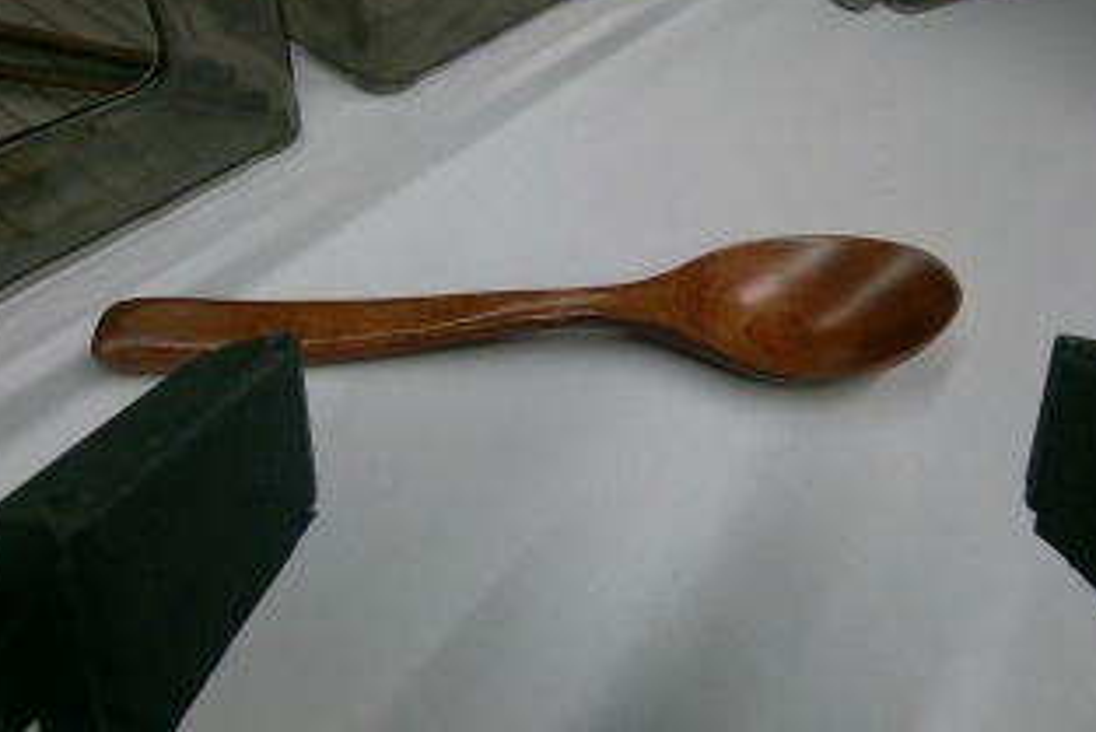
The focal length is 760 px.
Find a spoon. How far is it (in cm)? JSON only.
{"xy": [800, 306], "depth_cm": 17.6}
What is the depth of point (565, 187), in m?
0.207
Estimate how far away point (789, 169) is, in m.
0.226
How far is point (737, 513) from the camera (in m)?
0.151
